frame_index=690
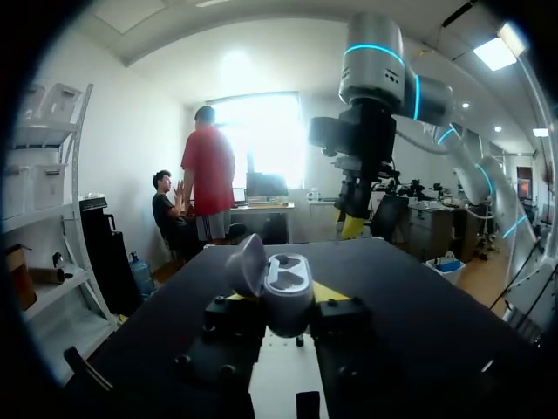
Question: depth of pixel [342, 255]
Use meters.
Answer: 0.53 m.

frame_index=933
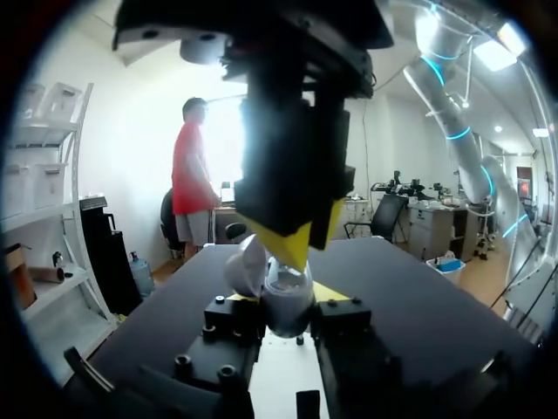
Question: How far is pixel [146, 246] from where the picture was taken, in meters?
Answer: 1.73 m.

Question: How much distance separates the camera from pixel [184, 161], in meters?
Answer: 1.09 m.

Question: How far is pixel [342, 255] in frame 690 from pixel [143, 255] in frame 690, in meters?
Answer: 2.25 m.

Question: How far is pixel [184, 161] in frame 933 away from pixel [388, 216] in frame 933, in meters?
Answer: 1.60 m.

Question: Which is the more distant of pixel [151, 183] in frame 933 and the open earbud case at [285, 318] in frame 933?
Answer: Pixel [151, 183] in frame 933.

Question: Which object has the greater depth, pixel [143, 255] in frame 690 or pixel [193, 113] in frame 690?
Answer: Pixel [193, 113] in frame 690.

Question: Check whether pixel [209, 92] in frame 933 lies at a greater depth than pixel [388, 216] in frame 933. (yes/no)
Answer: Yes.

